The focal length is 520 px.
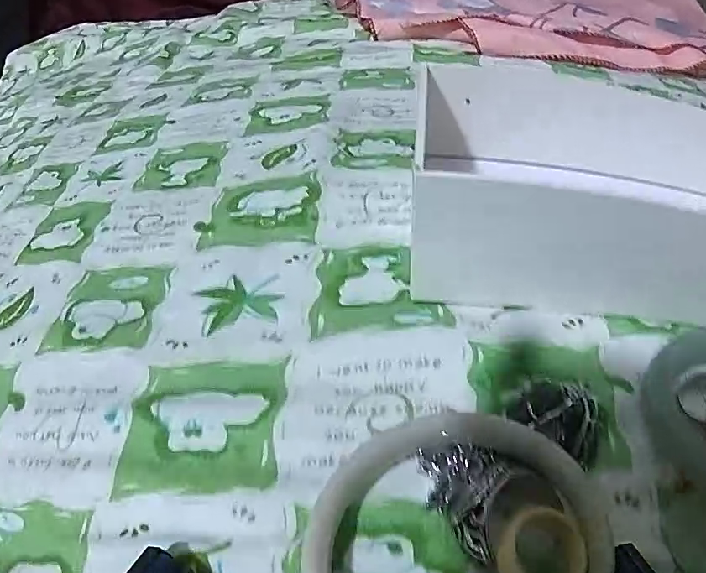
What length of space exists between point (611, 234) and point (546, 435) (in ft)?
0.198

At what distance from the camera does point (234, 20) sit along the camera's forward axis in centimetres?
43.8

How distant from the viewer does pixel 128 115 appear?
0.300 metres

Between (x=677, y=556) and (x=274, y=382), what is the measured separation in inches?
4.53

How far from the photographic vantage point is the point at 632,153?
19.3 centimetres

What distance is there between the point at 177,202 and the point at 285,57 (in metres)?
0.188

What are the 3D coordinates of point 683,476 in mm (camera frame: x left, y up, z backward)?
(-87, -46, -108)

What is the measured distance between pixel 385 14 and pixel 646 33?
223mm

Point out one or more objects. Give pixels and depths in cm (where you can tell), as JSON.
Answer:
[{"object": "white box", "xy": [600, 239], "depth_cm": 13.4}, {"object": "pale white bangle", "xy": [457, 566]}, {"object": "small yellowish ring", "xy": [546, 549]}]

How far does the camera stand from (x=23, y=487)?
117 millimetres

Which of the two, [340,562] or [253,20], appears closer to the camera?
[340,562]

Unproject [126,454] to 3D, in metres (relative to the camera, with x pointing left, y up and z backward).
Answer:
(0.062, -0.042, -0.124)

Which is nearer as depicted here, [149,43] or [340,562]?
[340,562]

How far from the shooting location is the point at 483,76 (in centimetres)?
18.2

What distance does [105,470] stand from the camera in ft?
0.395

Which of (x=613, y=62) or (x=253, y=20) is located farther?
(x=253, y=20)

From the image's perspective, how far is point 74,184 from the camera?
0.241m

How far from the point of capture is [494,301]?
0.509 ft
